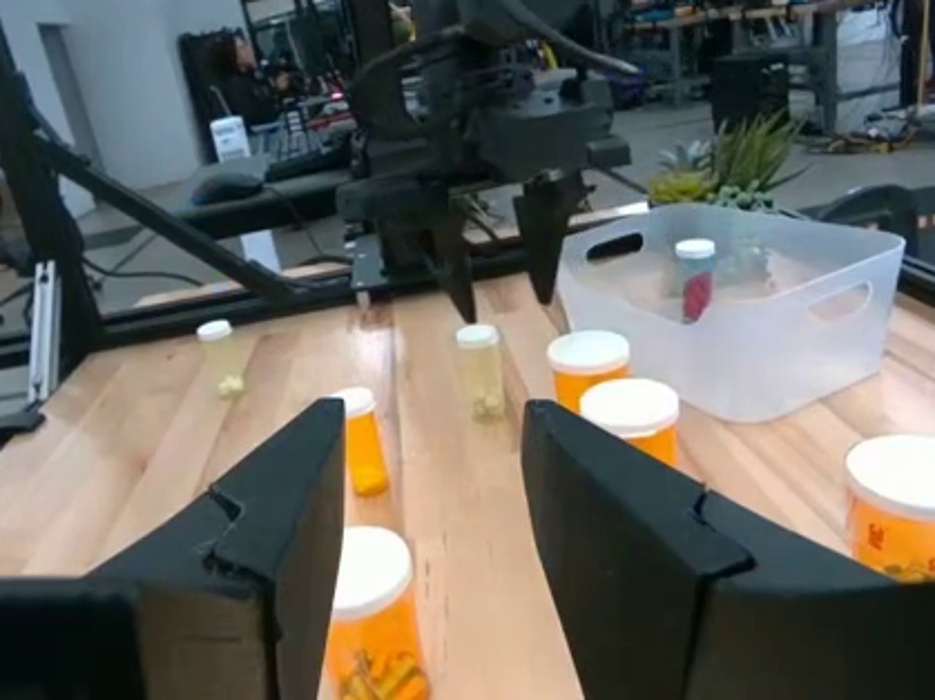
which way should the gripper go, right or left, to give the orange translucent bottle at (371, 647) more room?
right

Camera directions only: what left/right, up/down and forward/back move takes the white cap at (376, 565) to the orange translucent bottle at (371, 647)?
0.2cm to the left / 2.9cm down / 0.5cm back

